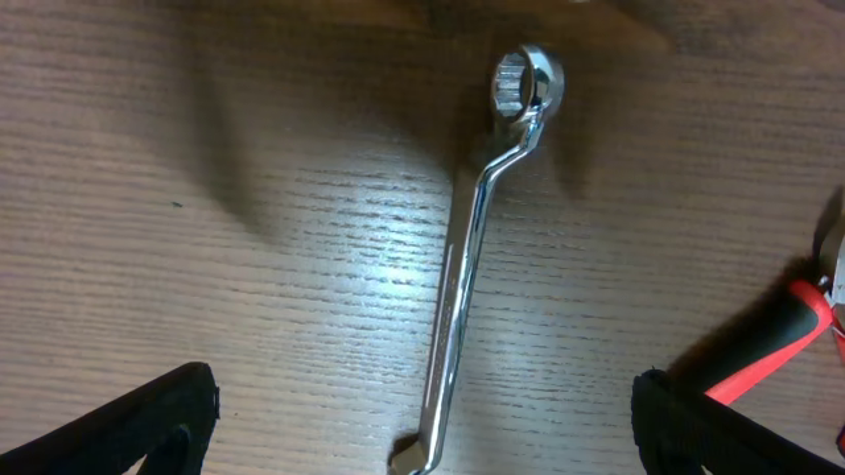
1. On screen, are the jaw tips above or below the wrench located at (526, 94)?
Below
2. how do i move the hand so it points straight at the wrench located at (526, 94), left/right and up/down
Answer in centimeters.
Right: 2.4 cm, up: 5.9 cm
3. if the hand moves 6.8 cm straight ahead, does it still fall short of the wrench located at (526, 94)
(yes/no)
No
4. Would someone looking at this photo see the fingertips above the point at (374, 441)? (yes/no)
Yes
